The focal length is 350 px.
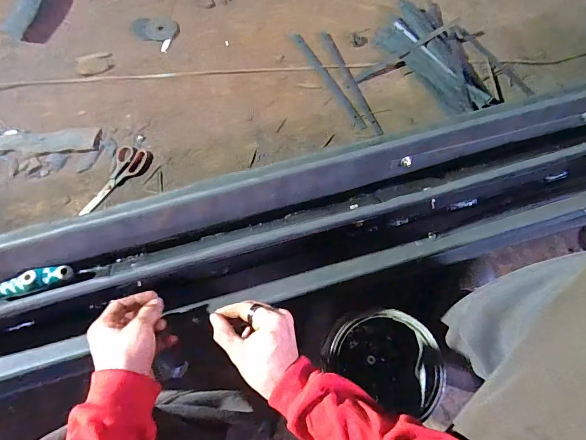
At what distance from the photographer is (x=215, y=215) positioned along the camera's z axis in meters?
0.494

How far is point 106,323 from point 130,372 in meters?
0.068

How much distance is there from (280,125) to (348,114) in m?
0.173

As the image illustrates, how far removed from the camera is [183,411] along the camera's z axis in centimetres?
48.7

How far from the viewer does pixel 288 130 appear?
2.861 ft

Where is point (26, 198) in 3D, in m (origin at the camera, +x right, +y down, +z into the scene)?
(-0.626, -0.050, 0.831)

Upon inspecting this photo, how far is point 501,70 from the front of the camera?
0.910 metres

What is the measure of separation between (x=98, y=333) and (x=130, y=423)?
0.333ft

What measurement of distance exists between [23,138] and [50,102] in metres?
0.111

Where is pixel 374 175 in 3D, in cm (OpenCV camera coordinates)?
(11.7, -6.4, 50.7)

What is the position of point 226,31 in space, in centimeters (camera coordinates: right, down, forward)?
(-18.1, -51.0, 96.1)

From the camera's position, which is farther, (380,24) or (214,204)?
(380,24)

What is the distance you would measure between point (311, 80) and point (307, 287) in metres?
0.622

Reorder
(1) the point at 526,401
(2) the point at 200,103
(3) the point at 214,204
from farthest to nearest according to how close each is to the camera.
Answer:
(2) the point at 200,103 > (3) the point at 214,204 > (1) the point at 526,401

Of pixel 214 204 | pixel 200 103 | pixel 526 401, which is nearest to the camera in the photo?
pixel 526 401

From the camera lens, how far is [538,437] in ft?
0.982

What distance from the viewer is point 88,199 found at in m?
0.823

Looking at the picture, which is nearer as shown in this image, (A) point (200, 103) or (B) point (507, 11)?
(A) point (200, 103)

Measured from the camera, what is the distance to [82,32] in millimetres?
968

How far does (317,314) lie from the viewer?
0.701 meters

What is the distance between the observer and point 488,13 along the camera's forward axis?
39.02 inches

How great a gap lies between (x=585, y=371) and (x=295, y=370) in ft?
0.818

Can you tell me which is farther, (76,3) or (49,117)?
(76,3)
